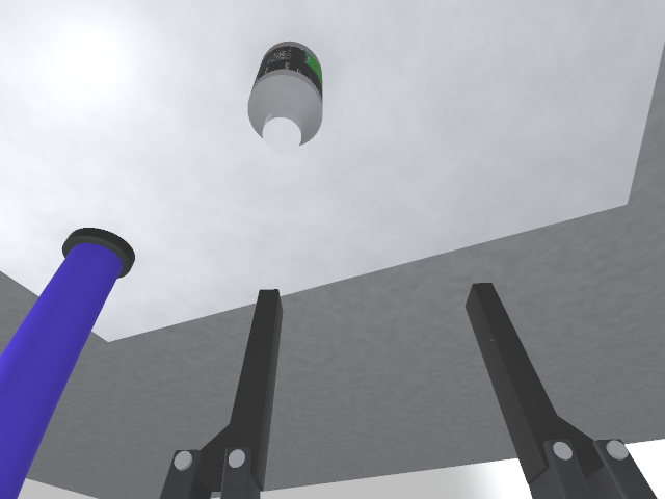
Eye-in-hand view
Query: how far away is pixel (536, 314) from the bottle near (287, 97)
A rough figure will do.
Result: 214 cm
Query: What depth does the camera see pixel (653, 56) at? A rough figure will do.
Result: 37 cm
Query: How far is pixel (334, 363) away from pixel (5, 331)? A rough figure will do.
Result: 185 cm
